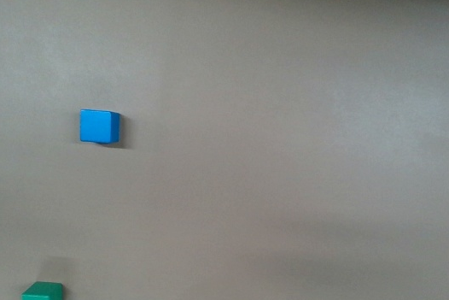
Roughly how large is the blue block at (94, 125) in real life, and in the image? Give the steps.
Actual span ≈ 5.8 cm
Endpoints: (80, 125), (119, 127)
Span in the image = sqrt((119 - 80)^2 + (127 - 125)^2) = 39 px
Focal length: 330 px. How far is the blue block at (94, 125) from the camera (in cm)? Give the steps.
Distance = focal length * actual span / span in the image = 330 * 5.8 / 39 = 49.1 cm
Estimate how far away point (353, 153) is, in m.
0.577
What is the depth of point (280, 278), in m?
0.617
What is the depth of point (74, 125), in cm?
55.8
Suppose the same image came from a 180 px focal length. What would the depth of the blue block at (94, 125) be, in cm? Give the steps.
Distance = focal length * actual span / span in the image = 180 * 5.8 / 39 = 26.8 cm
